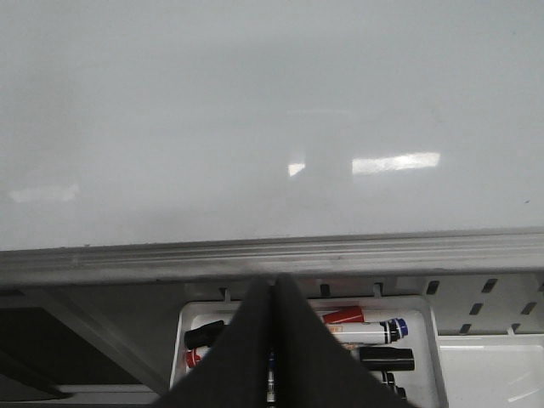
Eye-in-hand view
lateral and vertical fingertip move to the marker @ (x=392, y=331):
Right by 9 cm, then down by 14 cm.
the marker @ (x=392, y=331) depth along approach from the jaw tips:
16 cm.
